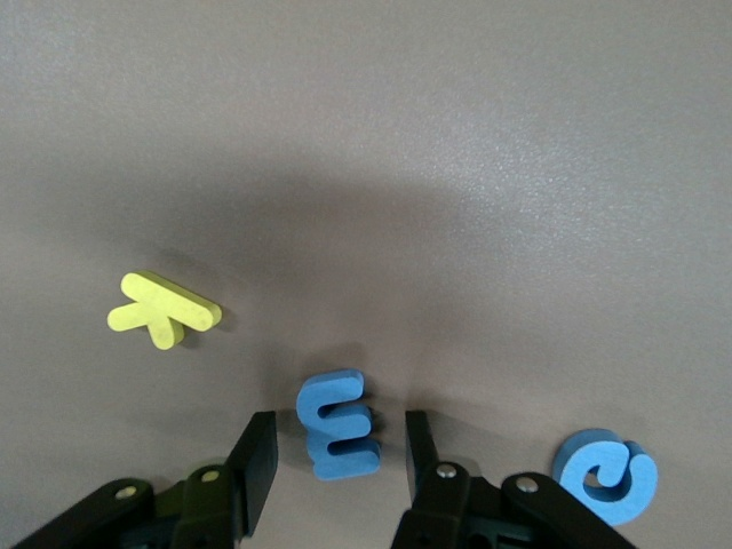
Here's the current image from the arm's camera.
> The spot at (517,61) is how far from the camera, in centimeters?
About 13.4 cm
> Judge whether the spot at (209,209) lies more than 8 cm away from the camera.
Yep
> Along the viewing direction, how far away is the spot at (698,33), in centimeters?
About 13.0 cm
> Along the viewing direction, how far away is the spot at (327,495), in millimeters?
About 163 mm
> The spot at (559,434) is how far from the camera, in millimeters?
About 153 mm
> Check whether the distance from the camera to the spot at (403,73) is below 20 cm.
Yep
